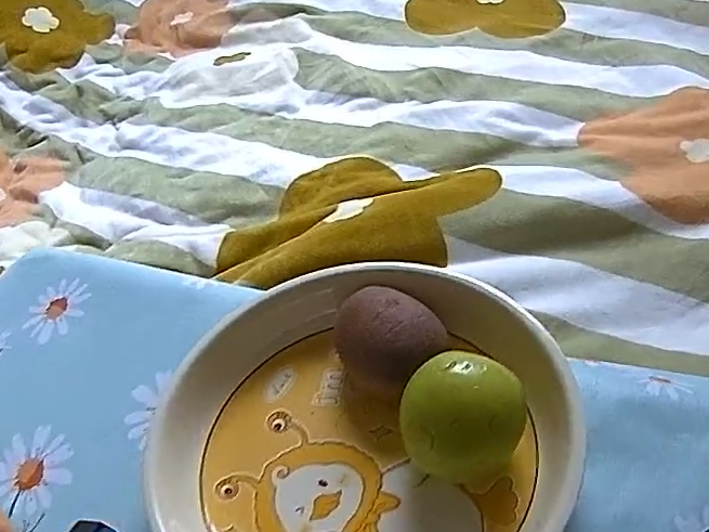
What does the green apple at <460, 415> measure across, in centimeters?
5.2 centimeters

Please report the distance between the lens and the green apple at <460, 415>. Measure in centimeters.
26.5 centimeters

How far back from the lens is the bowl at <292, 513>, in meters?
0.297 meters

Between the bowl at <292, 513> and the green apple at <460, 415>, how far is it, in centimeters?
9.4 centimeters

